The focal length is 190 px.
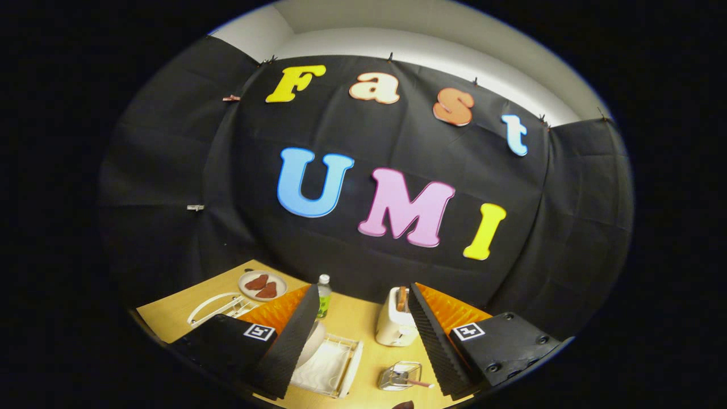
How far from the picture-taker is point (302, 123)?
737 millimetres

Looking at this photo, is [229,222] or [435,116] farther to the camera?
[229,222]

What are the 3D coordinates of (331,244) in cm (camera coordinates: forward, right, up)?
(77.4, -15.6, -16.0)

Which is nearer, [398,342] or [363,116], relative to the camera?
[398,342]

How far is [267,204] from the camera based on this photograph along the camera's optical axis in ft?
2.56

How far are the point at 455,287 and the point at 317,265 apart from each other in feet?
2.21

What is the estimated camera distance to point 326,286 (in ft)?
1.66

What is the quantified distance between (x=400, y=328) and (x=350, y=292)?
0.42 meters

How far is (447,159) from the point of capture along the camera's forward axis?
2.380 ft

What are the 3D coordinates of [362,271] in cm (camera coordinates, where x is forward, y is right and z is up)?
(77.6, -2.6, -29.7)

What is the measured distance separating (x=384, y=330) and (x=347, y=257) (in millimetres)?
402

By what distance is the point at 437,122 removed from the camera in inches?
27.83

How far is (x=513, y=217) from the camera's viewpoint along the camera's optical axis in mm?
738

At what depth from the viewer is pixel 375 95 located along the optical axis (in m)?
0.71

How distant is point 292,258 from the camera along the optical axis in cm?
79.5

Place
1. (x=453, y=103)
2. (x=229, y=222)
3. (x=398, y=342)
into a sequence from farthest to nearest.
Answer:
1. (x=229, y=222)
2. (x=453, y=103)
3. (x=398, y=342)

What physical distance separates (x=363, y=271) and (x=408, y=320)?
1.261 feet

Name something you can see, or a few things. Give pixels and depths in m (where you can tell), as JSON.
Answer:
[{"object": "clear bottle", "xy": [324, 295]}, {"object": "white dish rack", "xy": [341, 369]}, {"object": "white toaster", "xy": [395, 325], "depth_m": 0.413}, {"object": "small wire basket", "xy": [399, 375]}, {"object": "spoon", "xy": [421, 384]}, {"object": "wooden table", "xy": [355, 321], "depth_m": 0.553}]
